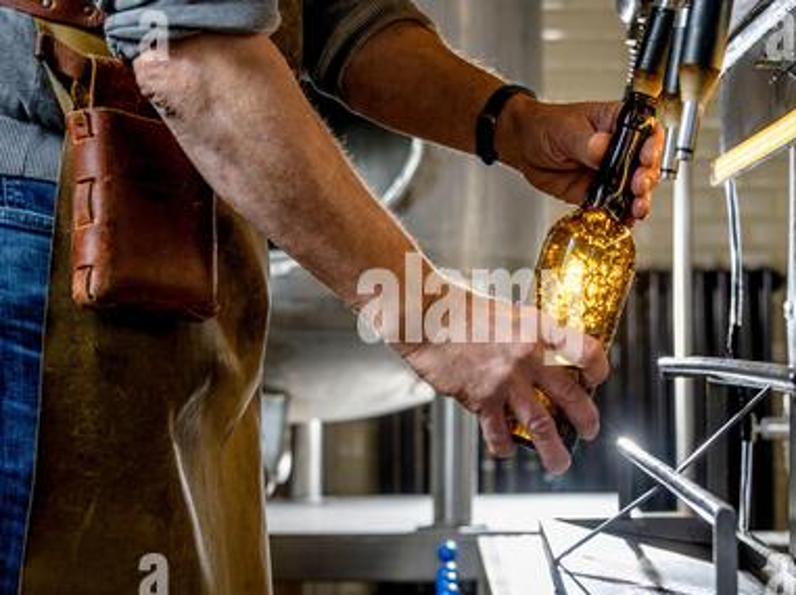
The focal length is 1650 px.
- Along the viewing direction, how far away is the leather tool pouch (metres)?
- 1.13 m
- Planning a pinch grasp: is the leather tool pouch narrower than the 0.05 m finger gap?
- no
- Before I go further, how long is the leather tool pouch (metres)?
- 0.21 m
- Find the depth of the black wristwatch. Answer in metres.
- 1.29 m
